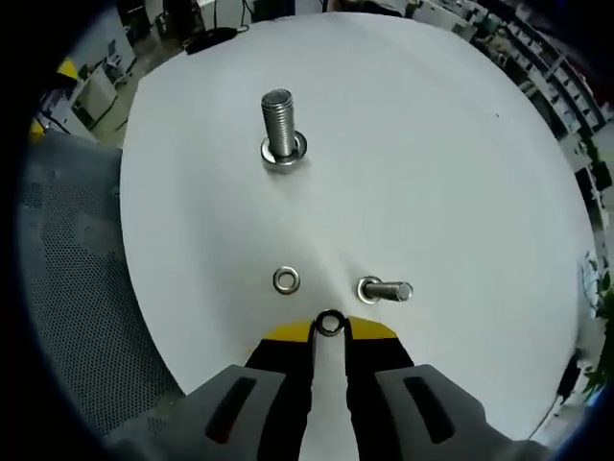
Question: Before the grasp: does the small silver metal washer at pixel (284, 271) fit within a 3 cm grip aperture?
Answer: yes

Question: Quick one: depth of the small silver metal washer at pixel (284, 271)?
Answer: The range from the camera to the small silver metal washer at pixel (284, 271) is 13.9 cm.

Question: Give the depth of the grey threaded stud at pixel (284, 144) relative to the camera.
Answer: Seen from the camera, the grey threaded stud at pixel (284, 144) lies at a depth of 13.3 cm.

